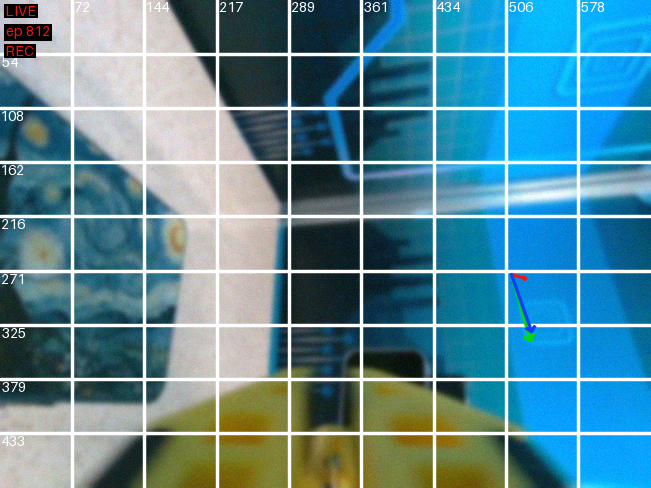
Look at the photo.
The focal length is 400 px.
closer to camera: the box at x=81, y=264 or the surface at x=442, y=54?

box at x=81, y=264

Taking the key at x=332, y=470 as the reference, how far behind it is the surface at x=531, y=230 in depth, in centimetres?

66.1

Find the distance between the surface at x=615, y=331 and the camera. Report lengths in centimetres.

64.9

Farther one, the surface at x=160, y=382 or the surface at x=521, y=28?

surface at x=521, y=28

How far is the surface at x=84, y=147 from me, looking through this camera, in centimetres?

20.4

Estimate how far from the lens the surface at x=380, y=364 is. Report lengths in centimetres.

20.3

